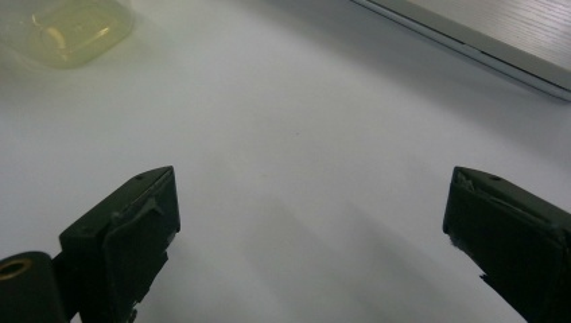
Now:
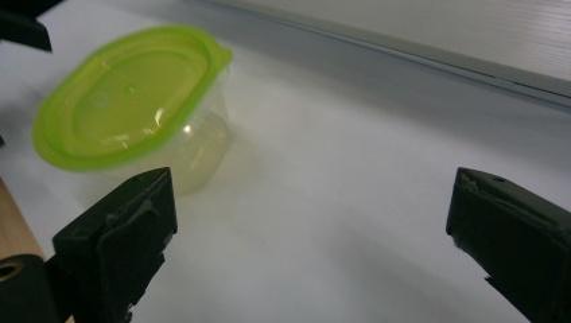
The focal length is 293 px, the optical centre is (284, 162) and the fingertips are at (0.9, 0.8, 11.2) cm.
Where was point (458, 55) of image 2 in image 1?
[434, 15]
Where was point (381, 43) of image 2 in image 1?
out of view
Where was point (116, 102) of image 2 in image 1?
out of view
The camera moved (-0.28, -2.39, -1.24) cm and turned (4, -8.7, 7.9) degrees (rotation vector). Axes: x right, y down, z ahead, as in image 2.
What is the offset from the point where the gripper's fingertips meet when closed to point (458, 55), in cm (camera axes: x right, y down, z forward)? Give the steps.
Same point in image 1: (434, 15)
Lens distortion: small
Corrected for the turn = (434, 15) rotated by (-4, 8.7, -7.9) degrees = (466, 5)
Shift in y = 5 - 55 = -50 px
Pixels from centre = 5 - 162 = -157 px
Depth = (focal length * move down - pixels from centre * move ahead) / shift = (293 * (-2.39) - (-157) * (-1.24)) / (-50) = (-700.27 - 194.68) / (-50) = -894.95 / (-50) = 17.9 cm
Right of the camera ≈ 10.8 cm
Down from the camera ≈ -6.6 cm
From the fingertips = (right, down, depth) - fingertips = (10.8, -6.6, 17.9) - (0.9, 0.8, 11.2) = (9.9, -7.4, 6.7) cm
Is that point where the fingertips would close? no
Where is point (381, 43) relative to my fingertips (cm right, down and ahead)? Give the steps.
Same point in image 1: out of view, so can't triangulate
Estimated depth ≈ 20.3 cm
Right of the camera = (x - centre x) * depth / focal length = (381 - 284) * 20.3 / 293 = 6.7 cm
Down from the camera = (y - centre y) * depth / focal length = (43 - 162) * 20.3 / 293 = -8.2 cm
From the fingertips = (right, down, depth) - fingertips = (6.7, -8.2, 20.3) - (0.9, 0.8, 11.2) = (5.8, -9.0, 9.1) cm
Is that point where the fingertips would close? no
